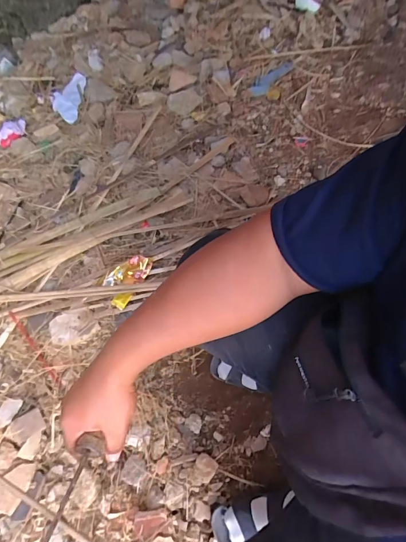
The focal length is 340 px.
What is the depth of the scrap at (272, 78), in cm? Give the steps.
Opposite edges: (252, 96), (288, 62)
Actual span ~ 16.1 cm
Apparent span = sqrt((288 - 252)**2 + (96 - 62)**2) = 50 px
Depth = focal length * actual span / apparent span = 340 * 16.1 / 50 = 109.5 cm
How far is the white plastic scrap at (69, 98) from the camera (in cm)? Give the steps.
Opposite edges: (77, 72), (64, 121)
Actual span ~ 16.7 cm
Apparent span = sqrt((77 - 64)**2 + (121 - 72)**2) = 51 px
Depth = focal length * actual span / apparent span = 340 * 16.7 / 51 = 111.3 cm
